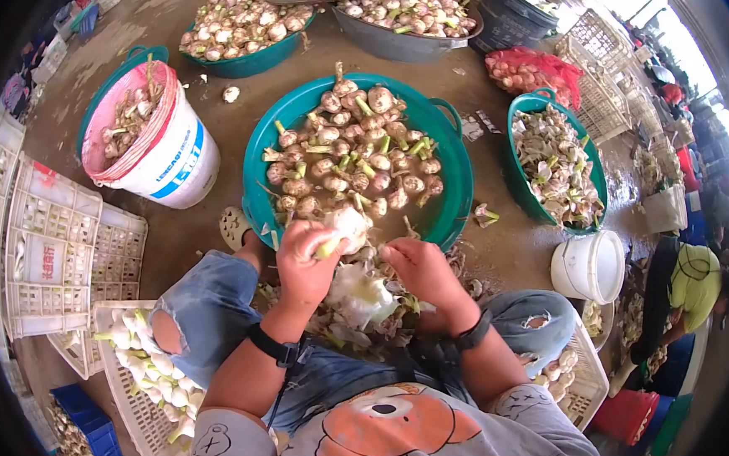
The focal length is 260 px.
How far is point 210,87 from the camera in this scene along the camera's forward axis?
762mm

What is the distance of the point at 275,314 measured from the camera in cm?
28.3

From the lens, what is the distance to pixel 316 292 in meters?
0.30

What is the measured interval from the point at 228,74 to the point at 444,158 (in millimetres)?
834

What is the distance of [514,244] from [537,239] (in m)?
0.14

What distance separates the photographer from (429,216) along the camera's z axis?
0.64 metres

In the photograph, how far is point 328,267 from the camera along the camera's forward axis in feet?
0.99

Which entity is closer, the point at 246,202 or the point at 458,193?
the point at 246,202

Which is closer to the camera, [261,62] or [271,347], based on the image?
[271,347]

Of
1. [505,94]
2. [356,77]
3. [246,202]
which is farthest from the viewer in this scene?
[505,94]

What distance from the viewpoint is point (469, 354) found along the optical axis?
0.982 feet

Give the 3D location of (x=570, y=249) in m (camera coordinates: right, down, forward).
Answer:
(0.751, 0.080, 0.712)

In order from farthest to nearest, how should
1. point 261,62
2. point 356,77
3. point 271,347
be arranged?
point 261,62
point 356,77
point 271,347

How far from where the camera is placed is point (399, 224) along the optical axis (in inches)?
24.72

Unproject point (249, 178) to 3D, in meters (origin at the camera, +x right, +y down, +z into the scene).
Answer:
(-0.267, -0.114, 0.546)

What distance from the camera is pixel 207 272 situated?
37.2 centimetres

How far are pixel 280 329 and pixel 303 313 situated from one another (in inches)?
1.39

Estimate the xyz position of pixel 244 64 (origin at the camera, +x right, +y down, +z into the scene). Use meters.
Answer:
(-0.398, -0.537, 0.650)

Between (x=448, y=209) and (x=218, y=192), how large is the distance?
0.67 meters

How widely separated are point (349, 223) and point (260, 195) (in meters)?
0.34

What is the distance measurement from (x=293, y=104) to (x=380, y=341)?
0.63 metres

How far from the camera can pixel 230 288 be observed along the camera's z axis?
0.37 m

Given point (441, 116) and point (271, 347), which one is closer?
point (271, 347)
